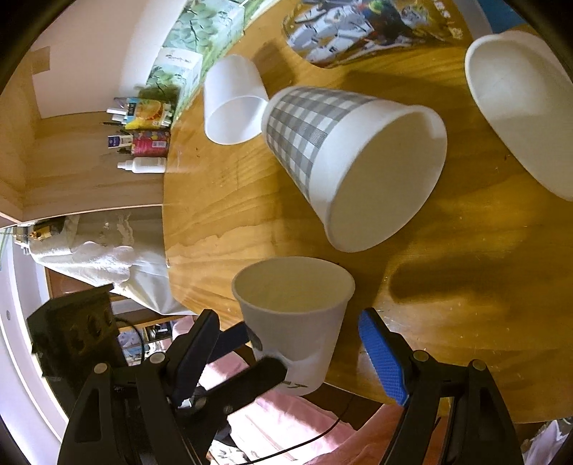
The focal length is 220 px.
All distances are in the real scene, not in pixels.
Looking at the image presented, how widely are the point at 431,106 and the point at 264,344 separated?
166 millimetres

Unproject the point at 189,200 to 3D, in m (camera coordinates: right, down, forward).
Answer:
(-0.174, -0.090, 0.348)

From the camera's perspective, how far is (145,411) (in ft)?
0.140

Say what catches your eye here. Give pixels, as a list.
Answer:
- white-lined brown cup (519, 118)

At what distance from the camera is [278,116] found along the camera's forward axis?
95 mm

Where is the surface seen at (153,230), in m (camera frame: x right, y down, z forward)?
(-0.415, -0.068, 0.576)

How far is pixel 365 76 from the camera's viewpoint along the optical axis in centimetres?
10.9

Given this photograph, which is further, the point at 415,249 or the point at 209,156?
the point at 209,156

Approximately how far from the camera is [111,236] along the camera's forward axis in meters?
0.464

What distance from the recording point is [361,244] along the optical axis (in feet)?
0.330

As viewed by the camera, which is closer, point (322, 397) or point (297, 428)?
point (297, 428)

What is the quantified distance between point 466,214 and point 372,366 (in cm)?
11.9

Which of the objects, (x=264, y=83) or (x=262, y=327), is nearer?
(x=262, y=327)

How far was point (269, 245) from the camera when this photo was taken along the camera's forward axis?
0.665 ft

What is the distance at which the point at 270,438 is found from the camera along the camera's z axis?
2.302ft

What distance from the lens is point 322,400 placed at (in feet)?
2.403

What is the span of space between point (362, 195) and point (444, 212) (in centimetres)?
5.5

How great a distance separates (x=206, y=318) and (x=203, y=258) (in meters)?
0.241
